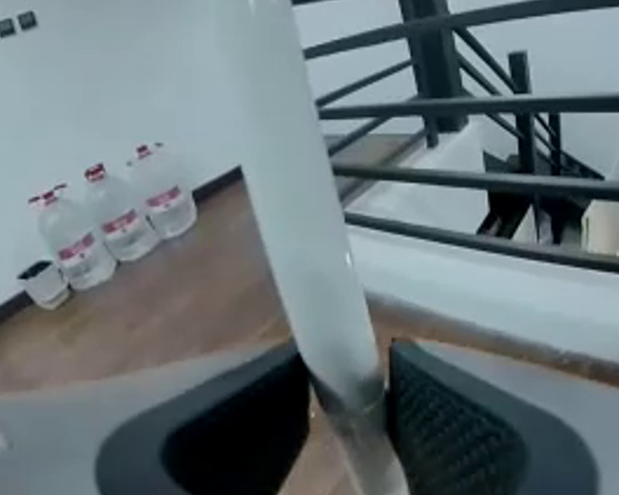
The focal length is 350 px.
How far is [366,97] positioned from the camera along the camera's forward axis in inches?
124.81

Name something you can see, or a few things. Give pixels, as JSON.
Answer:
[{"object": "handle", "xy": [259, 43]}]

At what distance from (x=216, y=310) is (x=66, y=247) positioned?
0.959 metres

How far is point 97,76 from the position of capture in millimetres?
1748

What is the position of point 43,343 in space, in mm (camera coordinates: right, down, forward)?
(-1196, 480, 1465)

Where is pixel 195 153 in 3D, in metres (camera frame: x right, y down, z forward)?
(-0.774, -0.605, 2.292)

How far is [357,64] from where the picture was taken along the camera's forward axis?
3056mm

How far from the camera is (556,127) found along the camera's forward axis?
3866 millimetres

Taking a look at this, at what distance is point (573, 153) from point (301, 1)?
18.820 feet

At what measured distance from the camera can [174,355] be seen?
1.201 m

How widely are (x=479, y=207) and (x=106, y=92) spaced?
2352 mm

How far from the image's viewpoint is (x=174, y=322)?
4.464ft

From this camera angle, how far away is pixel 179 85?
2.077m

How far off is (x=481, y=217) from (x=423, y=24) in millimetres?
1763

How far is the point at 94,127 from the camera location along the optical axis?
6.013 ft

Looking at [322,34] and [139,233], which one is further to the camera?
[322,34]

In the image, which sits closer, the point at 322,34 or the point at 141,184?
the point at 141,184

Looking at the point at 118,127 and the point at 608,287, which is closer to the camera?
the point at 608,287
